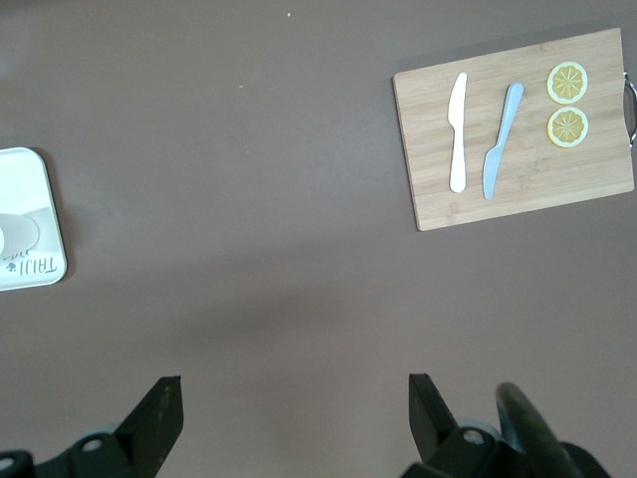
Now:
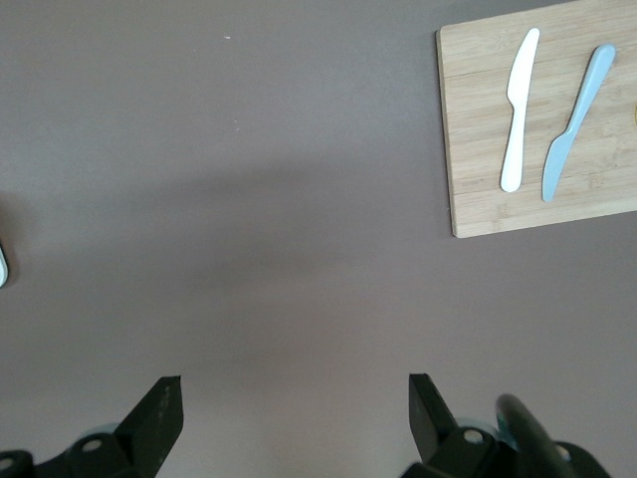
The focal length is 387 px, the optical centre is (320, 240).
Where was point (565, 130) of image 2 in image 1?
[495, 145]
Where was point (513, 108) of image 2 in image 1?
[453, 129]
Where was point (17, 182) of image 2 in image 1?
[80, 196]
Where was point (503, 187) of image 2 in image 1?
[452, 189]
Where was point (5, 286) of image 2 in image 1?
[63, 279]
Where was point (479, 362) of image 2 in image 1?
[449, 339]
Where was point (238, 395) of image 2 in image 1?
[246, 373]
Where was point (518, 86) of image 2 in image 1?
[455, 113]
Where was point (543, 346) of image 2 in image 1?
[502, 323]
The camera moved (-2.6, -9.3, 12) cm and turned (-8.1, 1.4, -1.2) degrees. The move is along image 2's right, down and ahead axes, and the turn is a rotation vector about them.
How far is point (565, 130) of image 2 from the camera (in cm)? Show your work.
Same point in image 1: (495, 145)
Lens distortion: small
Corrected for the turn = (495, 145) rotated by (8.1, -1.4, 1.2) degrees = (494, 90)
Shift in x = 494 - 565 = -71 px
Pixels from centre = 494 - 320 = 174 px
Depth = (focal length * move right - pixels from centre * move ahead) / shift = (387 * (-2.6) - 174 * 12) / (-71) = (-1006.2 - 2088) / (-71) = -3094.2 / (-71) = 43.6 cm
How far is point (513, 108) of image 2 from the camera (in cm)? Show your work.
Same point in image 1: (453, 129)
Lens distortion: small
Corrected for the turn = (453, 129) rotated by (8.1, -1.4, 1.2) degrees = (452, 71)
Shift in x = 452 - 513 = -61 px
Pixels from centre = 452 - 320 = 132 px
Depth = (focal length * move right - pixels from centre * move ahead) / shift = (387 * (-2.6) - 132 * 12) / (-61) = (-1006.2 - 1584) / (-61) = -2590.2 / (-61) = 42.5 cm
